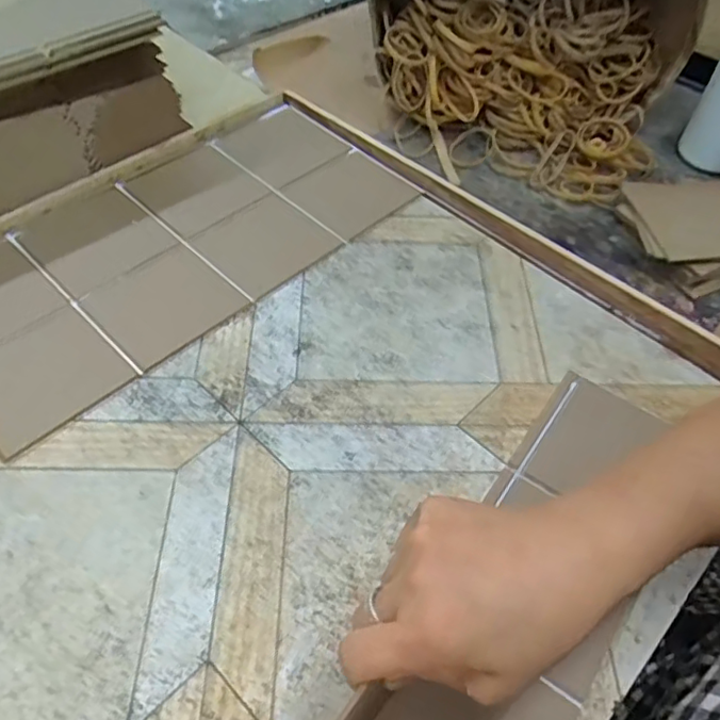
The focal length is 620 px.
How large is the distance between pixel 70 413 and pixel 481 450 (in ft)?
0.985

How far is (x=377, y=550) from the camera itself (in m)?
0.399

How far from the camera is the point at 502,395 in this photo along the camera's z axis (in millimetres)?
477

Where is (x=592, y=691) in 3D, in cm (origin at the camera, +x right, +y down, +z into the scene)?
(13.4, 19.1, 35.1)

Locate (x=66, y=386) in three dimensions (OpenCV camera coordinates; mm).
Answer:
(-220, 20, 467)

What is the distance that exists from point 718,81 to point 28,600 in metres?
0.714

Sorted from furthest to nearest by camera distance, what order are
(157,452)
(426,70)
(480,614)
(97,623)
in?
(426,70)
(157,452)
(97,623)
(480,614)

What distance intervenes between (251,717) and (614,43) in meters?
0.676

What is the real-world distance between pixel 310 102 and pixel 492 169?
0.219 m

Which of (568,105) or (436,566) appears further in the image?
(568,105)

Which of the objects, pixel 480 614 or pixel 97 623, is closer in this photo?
pixel 480 614

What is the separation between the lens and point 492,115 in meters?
0.645

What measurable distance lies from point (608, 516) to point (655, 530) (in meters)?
0.020

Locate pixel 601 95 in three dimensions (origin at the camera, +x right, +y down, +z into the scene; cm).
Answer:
(25.6, -28.0, 65.4)

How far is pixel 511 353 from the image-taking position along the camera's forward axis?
19.84 inches

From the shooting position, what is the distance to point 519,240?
56.7cm

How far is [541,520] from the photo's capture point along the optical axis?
0.275 m

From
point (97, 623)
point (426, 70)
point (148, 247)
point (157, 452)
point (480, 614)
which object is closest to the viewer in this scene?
point (480, 614)

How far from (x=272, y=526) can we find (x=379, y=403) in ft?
0.403

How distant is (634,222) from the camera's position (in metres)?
0.567

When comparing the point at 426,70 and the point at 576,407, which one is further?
the point at 426,70

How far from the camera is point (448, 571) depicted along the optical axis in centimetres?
25.1

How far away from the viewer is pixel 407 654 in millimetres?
238
